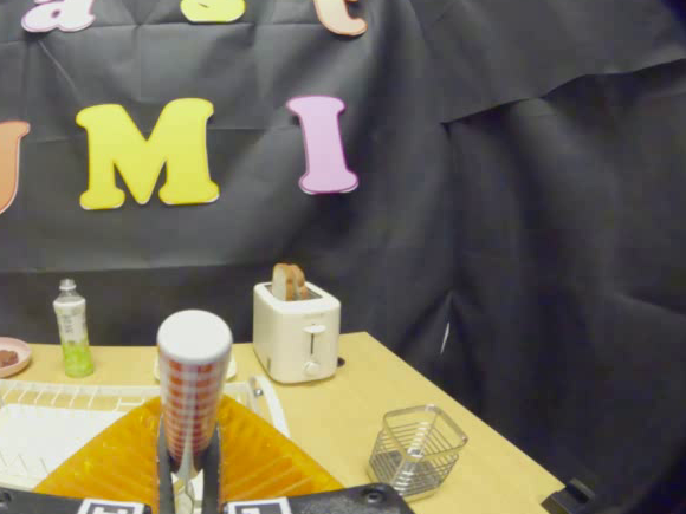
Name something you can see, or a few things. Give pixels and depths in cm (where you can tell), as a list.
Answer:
- orange plate (251, 459)
- rack (12, 429): 31.9 cm
- spoon (193, 381)
- toaster (296, 331): 63.7 cm

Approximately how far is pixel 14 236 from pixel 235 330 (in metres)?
0.64

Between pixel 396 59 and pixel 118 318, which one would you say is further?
pixel 396 59

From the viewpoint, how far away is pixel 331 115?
1013 mm

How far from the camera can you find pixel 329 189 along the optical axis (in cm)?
101.8

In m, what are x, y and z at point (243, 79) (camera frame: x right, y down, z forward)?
(-0.232, -0.557, 0.915)

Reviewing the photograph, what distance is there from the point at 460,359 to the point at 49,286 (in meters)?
1.17

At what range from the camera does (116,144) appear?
0.78 meters

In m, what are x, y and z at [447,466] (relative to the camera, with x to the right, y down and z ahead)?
(0.142, 0.247, 0.342)

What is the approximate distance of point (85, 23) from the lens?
688mm

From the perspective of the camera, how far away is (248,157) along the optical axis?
0.93 metres

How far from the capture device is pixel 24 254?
684 mm

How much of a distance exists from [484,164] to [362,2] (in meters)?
0.76

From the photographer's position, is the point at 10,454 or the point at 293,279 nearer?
the point at 10,454

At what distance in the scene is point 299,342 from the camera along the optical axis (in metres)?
0.64

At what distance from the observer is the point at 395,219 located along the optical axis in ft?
3.65

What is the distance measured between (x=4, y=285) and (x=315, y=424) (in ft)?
2.71

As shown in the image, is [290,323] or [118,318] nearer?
[290,323]
